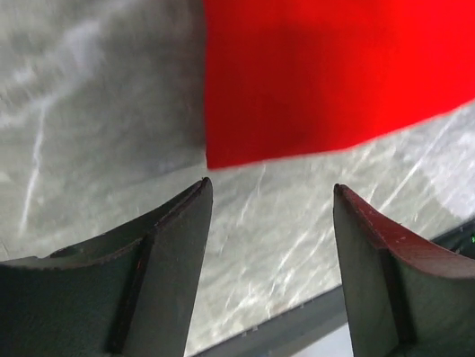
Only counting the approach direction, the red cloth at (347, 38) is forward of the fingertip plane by 1.9 inches.
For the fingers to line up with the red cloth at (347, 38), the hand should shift 1.2 inches to the right.
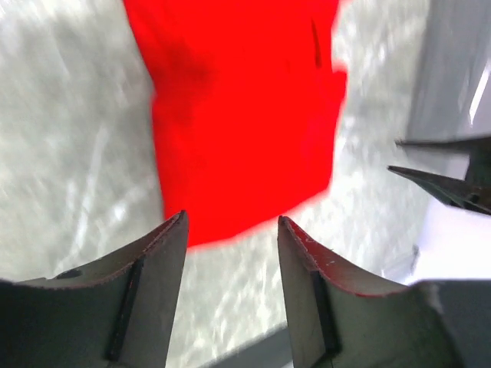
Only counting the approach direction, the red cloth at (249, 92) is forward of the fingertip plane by 5.6 inches.
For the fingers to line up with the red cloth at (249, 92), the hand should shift 0.3 inches to the right.
